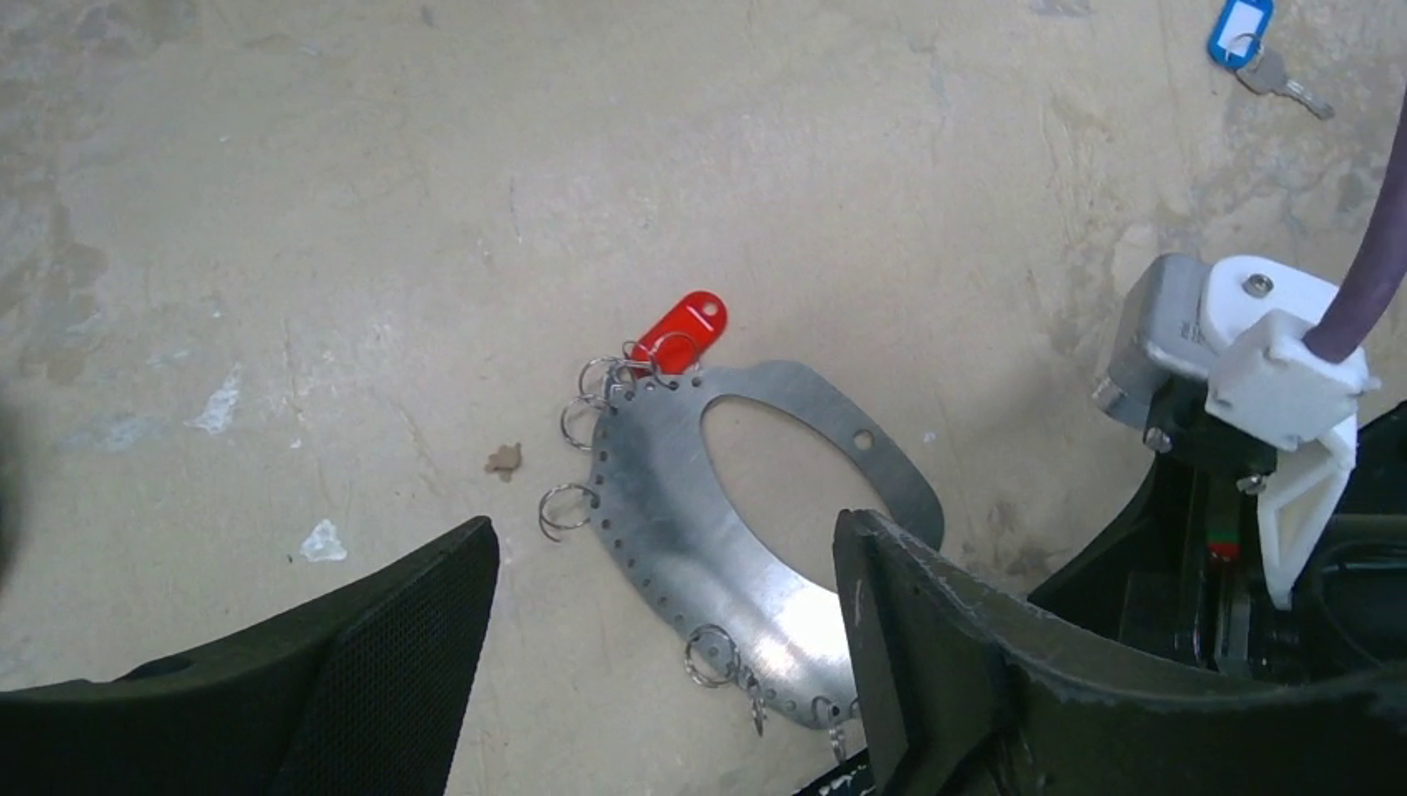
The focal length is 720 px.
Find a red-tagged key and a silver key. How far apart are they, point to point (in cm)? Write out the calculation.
Red-tagged key: at (691, 324), depth ~ 30.7 cm
Silver key: at (1263, 75), depth ~ 34.8 cm
Difference in the image plane ~ 30.7 cm
Depth difference = 34.8 - 30.7 = 4.1 cm
Total distance = sqrt(difference in the image plane**2 + depth difference**2) = sqrt(30.7**2 + 4.1**2) = 31.0 cm
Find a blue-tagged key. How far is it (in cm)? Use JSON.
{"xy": [1233, 45], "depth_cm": 34.6}
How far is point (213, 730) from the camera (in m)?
0.061
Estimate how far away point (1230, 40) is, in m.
0.346
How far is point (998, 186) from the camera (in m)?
0.329
